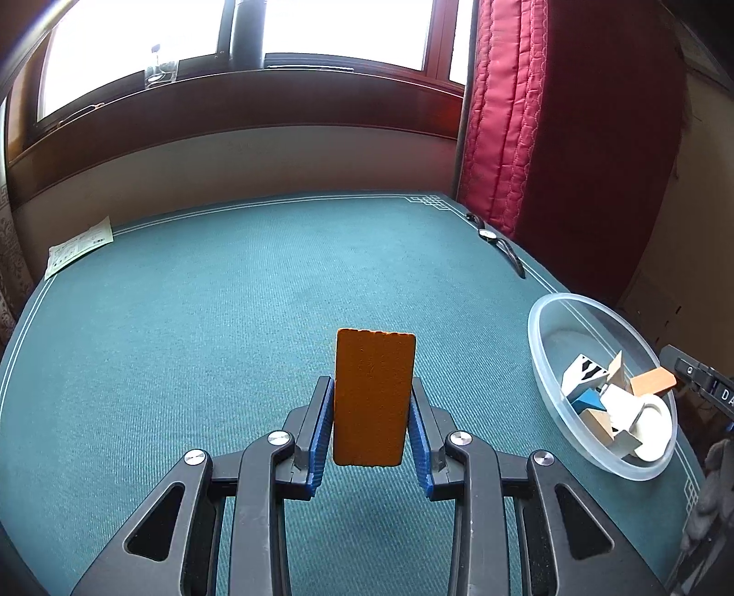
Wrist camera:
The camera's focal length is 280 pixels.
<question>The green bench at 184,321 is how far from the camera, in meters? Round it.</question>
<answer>approx. 0.21 m</answer>
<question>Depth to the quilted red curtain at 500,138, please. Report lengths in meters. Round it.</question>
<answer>approx. 0.39 m</answer>
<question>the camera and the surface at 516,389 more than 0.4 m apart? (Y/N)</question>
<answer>N</answer>
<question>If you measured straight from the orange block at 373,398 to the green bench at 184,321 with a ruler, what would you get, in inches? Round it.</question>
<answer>approx. 8 in</answer>
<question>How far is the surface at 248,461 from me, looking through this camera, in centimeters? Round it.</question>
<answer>approx. 7 cm</answer>
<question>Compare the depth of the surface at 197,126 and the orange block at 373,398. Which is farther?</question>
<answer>the surface at 197,126</answer>
